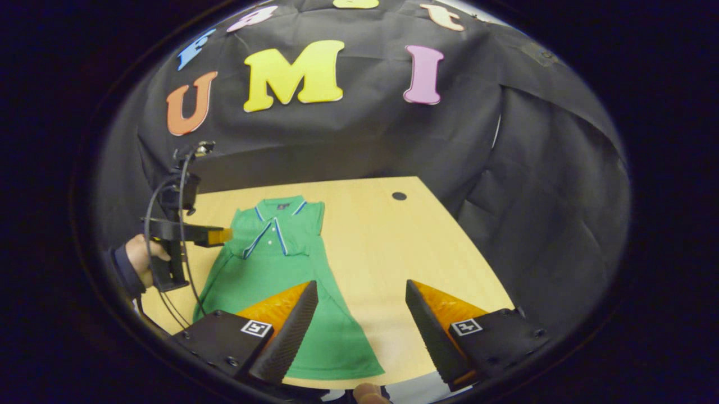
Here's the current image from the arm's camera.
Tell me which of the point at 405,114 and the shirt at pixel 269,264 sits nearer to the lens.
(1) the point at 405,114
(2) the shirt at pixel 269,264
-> (2) the shirt at pixel 269,264
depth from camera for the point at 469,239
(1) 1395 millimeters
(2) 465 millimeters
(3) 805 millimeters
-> (2) 465 millimeters
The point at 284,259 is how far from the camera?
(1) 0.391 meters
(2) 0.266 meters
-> (1) 0.391 meters
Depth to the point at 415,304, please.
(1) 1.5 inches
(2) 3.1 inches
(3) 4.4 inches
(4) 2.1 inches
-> (3) 4.4 inches
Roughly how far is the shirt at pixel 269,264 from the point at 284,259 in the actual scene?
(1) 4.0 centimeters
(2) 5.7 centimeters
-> (1) 4.0 centimeters
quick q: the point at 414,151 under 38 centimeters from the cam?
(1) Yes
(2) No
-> (2) No
